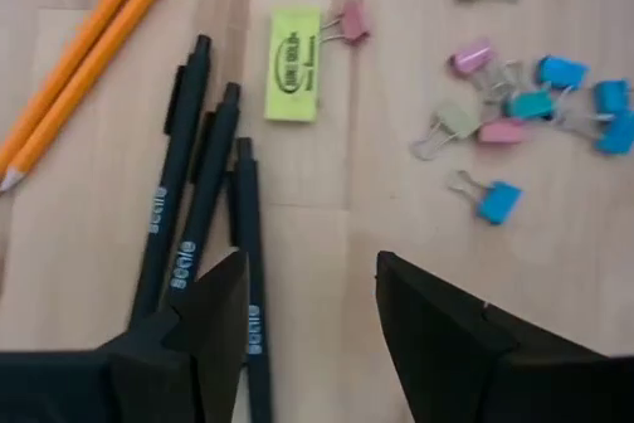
what sideways move puts the gripper in line with the pencil @ column 97, row 20 in m? Round it. Reply in plain English.
Looks like 0.08 m to the left.
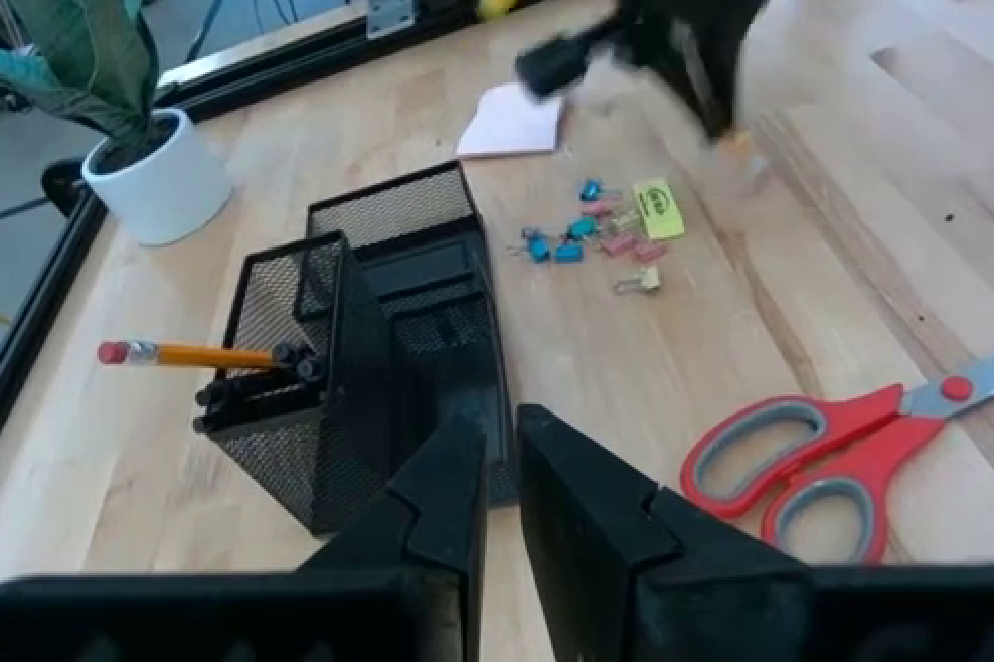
what sideways move puts the gripper in line with the yellow eraser @ column 654, row 198 in m? Round it. Reply in plain English.
Looks like 0.12 m to the right.
